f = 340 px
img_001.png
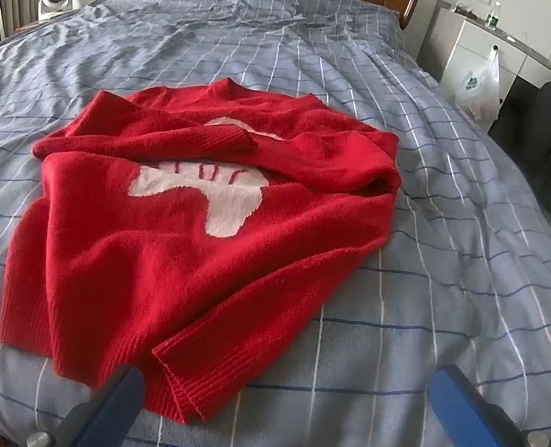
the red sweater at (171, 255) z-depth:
227 mm
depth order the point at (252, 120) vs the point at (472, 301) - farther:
the point at (252, 120)
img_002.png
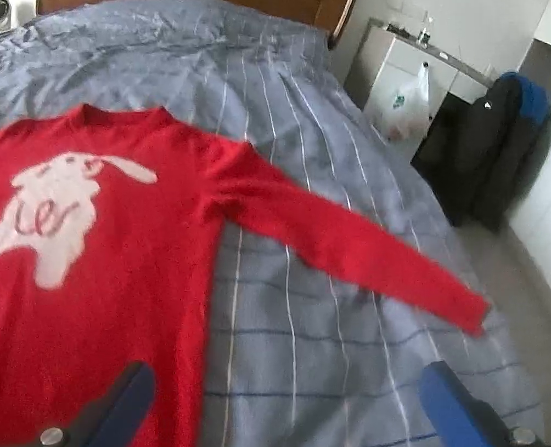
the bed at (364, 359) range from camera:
268 mm
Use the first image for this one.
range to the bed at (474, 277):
296 mm
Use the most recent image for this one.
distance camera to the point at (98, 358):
198 mm
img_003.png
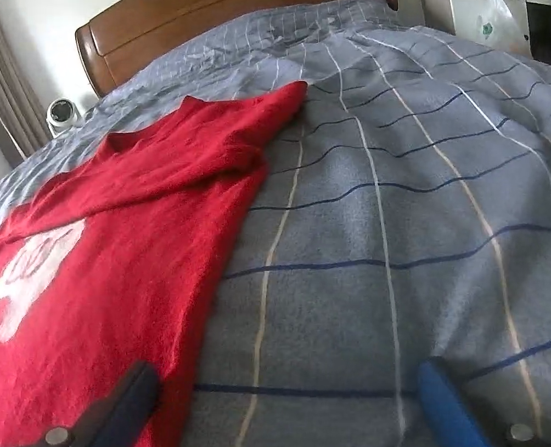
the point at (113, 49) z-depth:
1641 mm
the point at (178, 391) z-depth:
95 mm
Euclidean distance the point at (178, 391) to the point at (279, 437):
38 mm
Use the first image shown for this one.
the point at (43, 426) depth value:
167 mm
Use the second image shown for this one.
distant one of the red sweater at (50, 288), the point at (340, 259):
the point at (340, 259)
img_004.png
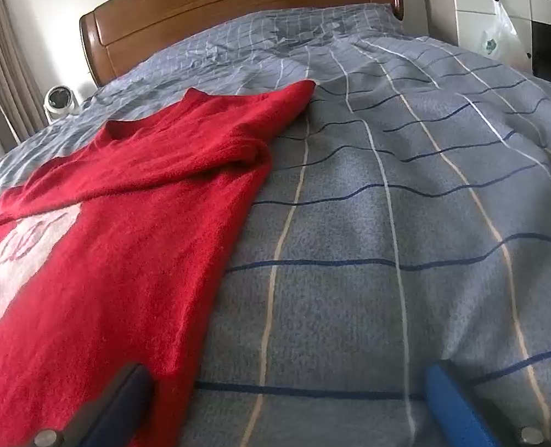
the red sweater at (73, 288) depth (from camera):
138 mm
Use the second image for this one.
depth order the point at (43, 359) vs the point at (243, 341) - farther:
the point at (243, 341)
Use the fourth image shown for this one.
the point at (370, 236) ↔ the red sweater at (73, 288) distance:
137 mm
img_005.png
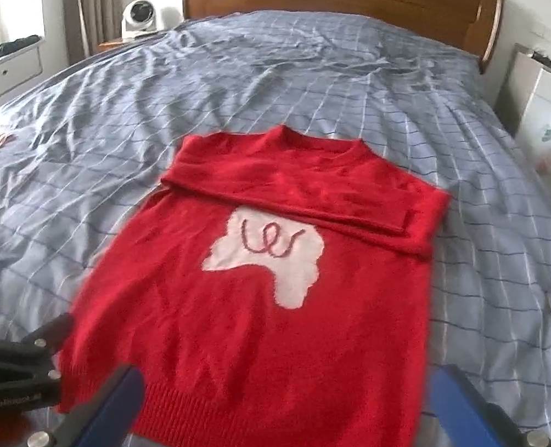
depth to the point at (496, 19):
1264 mm
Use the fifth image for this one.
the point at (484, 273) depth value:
371 mm
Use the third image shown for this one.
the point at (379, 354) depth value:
87 mm
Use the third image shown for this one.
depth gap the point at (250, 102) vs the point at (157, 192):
119 mm
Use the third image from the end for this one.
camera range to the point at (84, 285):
157 mm
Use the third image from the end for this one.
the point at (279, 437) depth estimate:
74 mm
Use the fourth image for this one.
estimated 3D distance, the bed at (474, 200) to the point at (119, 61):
2073 mm
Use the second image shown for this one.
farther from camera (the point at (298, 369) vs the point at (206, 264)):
the point at (206, 264)
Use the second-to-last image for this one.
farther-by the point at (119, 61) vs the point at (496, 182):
1528 mm
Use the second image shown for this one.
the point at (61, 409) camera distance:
164 mm
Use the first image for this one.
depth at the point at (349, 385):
206 mm
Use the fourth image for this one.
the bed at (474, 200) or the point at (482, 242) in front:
the point at (482, 242)
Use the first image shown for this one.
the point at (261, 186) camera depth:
320 mm
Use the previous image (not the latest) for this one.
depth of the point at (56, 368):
101 mm
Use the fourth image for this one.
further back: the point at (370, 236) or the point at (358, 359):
the point at (370, 236)
